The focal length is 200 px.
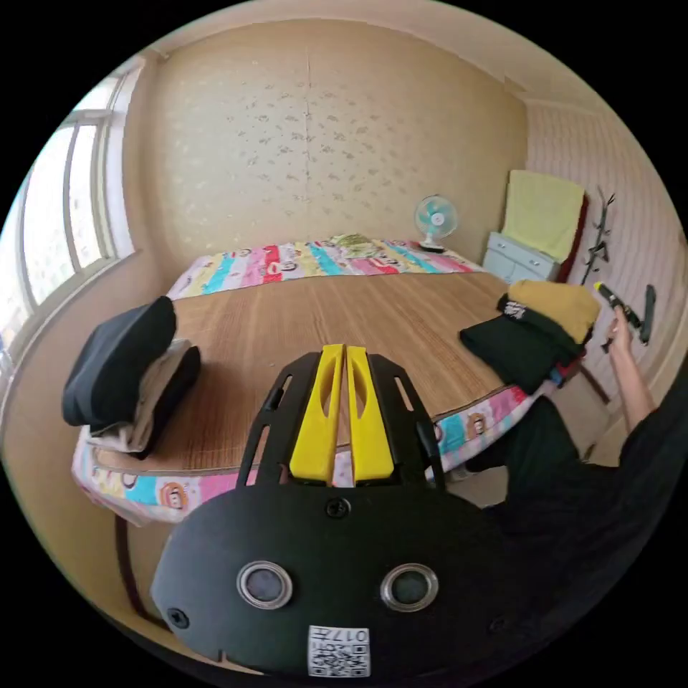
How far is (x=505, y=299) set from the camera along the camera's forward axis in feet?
2.398

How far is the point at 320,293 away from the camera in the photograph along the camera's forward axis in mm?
1018

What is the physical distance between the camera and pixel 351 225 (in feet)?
5.993

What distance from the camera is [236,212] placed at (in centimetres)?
144.7

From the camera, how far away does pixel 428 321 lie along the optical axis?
881 millimetres

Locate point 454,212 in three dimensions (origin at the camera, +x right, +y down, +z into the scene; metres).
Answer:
(1.012, -1.317, 1.473)

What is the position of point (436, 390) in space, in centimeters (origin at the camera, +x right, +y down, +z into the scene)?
(27.6, 12.0, 58.8)

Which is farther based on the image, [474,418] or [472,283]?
[472,283]

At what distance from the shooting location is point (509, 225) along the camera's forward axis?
1.940 m

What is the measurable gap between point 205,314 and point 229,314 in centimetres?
15.9

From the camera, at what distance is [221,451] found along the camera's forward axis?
0.411 metres

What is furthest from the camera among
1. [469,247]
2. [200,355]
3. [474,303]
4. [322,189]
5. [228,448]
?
[469,247]

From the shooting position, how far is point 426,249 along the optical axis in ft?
5.984

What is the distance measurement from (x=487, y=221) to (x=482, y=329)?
8.306 feet

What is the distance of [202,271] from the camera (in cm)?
130.6

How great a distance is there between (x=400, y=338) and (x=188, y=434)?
0.789 metres

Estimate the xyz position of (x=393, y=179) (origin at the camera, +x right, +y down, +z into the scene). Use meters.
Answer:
(0.469, -1.747, 1.568)

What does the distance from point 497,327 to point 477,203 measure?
2.345 metres

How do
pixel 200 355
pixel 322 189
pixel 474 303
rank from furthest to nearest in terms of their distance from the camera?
pixel 322 189, pixel 474 303, pixel 200 355

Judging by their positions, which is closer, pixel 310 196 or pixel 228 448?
pixel 228 448

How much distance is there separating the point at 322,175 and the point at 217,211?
1.036 m

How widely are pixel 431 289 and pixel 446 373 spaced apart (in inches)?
27.32

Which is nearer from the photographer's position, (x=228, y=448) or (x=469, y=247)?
(x=228, y=448)
